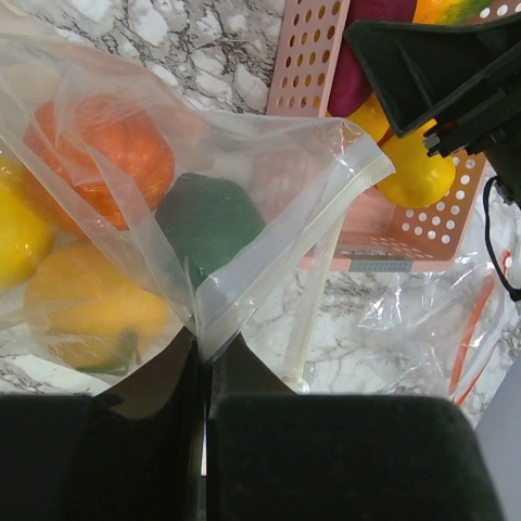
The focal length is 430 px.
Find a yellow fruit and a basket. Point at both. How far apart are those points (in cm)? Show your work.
Yellow fruit: pixel (96, 320), depth: about 22.7 cm
Basket: pixel (385, 238), depth: about 46.2 cm
Gap across the image: about 24.7 cm
Depth gap = 46.2 - 22.7 = 23.5 cm
Distance = sqrt(gap across the image^2 + depth gap^2) = sqrt(24.7^2 + 23.5^2) = 34.1 cm
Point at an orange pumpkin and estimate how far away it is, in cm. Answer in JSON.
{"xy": [121, 130], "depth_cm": 24.1}
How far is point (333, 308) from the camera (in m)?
0.480
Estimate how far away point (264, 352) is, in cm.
45.0
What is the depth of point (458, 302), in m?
0.606
